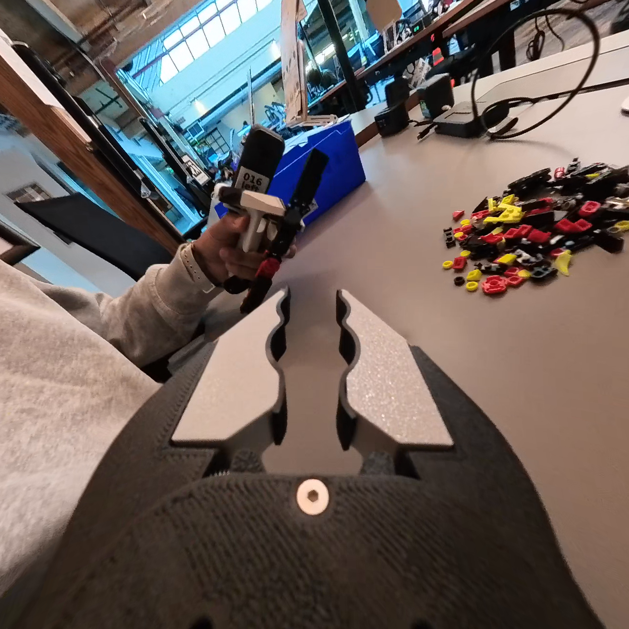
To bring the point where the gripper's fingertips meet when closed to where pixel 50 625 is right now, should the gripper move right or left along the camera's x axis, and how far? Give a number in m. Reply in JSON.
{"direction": "left", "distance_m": 0.039}

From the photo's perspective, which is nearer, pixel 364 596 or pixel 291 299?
pixel 364 596

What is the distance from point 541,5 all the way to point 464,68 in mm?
1095

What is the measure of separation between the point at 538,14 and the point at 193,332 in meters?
0.617

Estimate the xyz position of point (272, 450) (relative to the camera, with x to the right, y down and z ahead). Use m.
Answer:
(-0.031, 0.102, 0.197)

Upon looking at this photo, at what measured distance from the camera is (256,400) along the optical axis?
0.240 feet

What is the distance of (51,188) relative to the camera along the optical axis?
3.753 metres

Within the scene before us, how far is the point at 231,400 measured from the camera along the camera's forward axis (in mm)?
73

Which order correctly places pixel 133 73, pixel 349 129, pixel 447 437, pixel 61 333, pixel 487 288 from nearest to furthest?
pixel 447 437 → pixel 487 288 → pixel 61 333 → pixel 349 129 → pixel 133 73

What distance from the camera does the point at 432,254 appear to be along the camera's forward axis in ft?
0.851

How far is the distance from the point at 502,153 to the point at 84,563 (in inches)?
17.88

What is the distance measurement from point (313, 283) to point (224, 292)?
224 millimetres

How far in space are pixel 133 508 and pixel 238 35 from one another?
7282mm

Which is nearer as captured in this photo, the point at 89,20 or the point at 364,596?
the point at 364,596

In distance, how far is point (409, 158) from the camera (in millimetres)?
477

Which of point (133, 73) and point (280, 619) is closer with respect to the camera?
point (280, 619)

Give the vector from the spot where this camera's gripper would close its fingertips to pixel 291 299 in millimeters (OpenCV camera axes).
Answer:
(-30, -4, 188)

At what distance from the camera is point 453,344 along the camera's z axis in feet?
0.596

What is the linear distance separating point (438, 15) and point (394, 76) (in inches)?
29.76

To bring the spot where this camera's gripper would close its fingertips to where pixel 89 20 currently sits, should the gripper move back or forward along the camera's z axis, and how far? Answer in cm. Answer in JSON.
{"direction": "forward", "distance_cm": 389.6}

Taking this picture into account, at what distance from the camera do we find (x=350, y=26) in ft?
15.330

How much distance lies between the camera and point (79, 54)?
420.6cm

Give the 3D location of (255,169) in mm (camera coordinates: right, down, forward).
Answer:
(-75, -186, 337)

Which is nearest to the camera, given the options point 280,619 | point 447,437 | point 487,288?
point 280,619

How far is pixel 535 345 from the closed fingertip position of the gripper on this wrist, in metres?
0.133

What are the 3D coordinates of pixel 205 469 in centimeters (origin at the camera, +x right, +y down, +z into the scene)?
(-2.4, 3.4, 5.8)

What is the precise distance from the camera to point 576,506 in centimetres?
10.5
